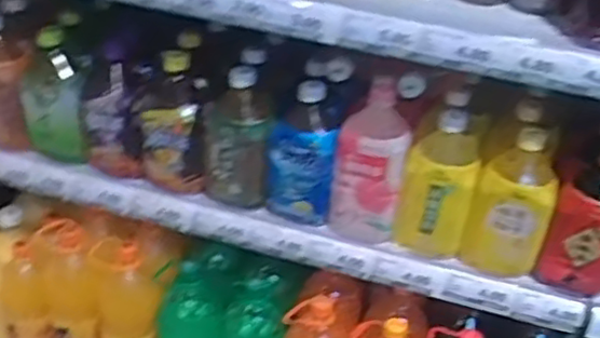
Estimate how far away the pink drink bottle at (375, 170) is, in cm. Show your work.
Opposite edges: (389, 75), (352, 239)
True size ≈ 22.5 cm
Size in the image = sqrt((389 - 352)^2 + (239 - 75)^2) = 168 px
Focal length ≈ 720 px
Distance from the camera = focal length * true size / size in the image = 720 * 22.5 / 168 = 96.4 cm
